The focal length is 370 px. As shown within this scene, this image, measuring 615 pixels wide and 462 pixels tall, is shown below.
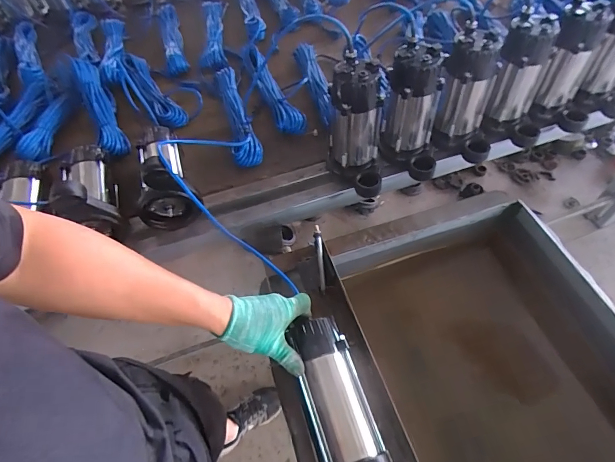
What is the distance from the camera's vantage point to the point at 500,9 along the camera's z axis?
1189 millimetres

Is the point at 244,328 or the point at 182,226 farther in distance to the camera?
the point at 182,226

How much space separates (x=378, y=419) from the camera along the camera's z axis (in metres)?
0.555

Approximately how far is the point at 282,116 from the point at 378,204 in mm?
945

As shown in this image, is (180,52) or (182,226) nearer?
(182,226)

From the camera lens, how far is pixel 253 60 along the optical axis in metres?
1.015

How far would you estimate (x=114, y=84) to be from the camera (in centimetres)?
97.1

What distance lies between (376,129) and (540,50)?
0.337m

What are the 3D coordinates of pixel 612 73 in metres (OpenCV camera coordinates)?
(0.692, -0.357, 0.836)

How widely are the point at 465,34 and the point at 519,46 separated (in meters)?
0.109

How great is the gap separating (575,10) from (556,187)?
3.883 feet

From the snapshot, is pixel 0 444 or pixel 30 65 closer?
pixel 0 444

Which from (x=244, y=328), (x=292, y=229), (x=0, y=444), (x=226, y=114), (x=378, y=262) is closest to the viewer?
(x=0, y=444)

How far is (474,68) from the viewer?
2.275 ft

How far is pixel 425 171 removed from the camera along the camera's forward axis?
2.491ft

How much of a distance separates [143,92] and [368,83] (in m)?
0.606

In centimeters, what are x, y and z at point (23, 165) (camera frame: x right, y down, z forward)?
(-59.4, -13.7, 76.8)

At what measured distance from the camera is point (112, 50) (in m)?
0.968

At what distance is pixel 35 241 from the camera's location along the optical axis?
0.367 m

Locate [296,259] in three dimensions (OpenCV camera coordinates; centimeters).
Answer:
(-2.0, 5.4, 70.9)

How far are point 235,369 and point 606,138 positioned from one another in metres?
2.049

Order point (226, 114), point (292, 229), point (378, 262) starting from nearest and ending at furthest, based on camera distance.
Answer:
1. point (378, 262)
2. point (226, 114)
3. point (292, 229)

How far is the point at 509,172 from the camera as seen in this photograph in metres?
1.728
